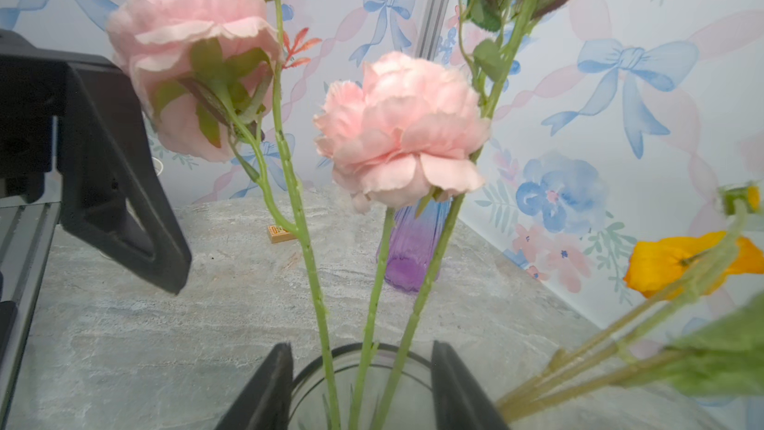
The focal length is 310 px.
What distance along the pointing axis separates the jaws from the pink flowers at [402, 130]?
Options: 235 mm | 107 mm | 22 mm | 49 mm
49 mm
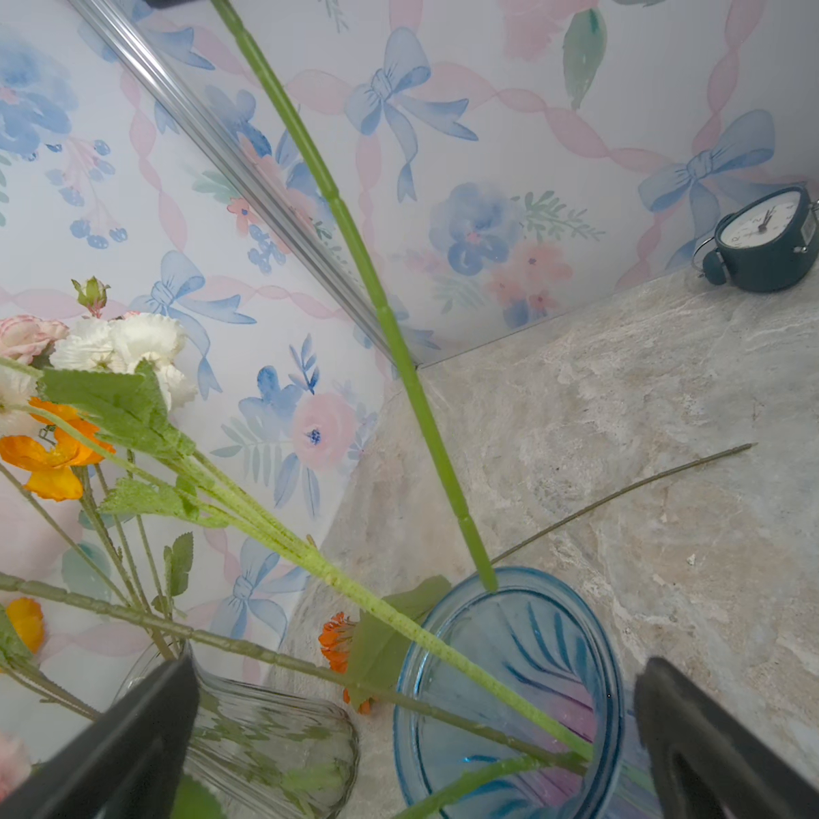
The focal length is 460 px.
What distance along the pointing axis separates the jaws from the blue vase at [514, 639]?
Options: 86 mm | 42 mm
86 mm
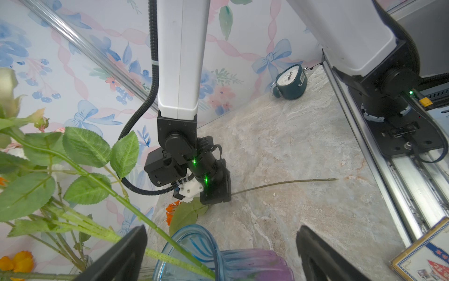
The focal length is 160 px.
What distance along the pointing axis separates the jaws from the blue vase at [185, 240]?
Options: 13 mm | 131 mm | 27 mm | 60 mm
60 mm
